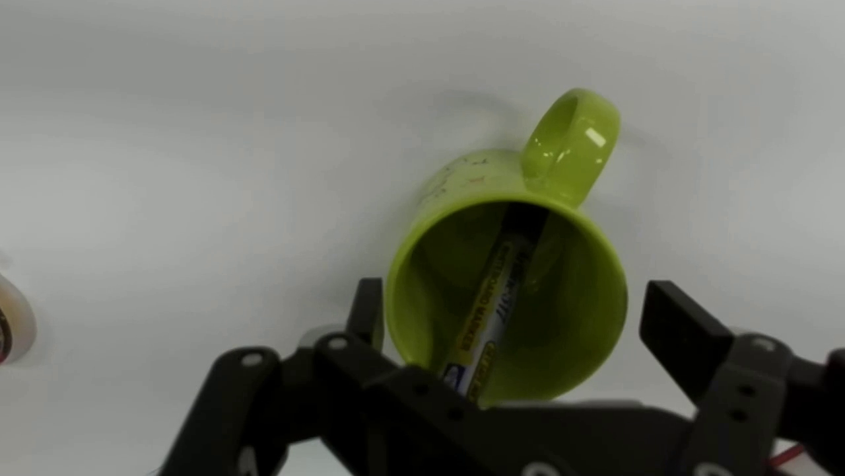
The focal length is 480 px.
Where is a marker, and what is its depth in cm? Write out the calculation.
Position in the image: (497, 297)
Edge pixels: (478, 293), (513, 307)
Size in the image = sqrt((513 - 478)**2 + (307 - 293)**2) = 38 px
Physical size ~ 1.6 cm
Distance = focal length * physical size / size in the image = 480 * 1.6 / 38 = 20.2 cm
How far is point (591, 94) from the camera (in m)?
0.181
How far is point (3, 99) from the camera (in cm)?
26.3
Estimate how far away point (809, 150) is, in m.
0.236
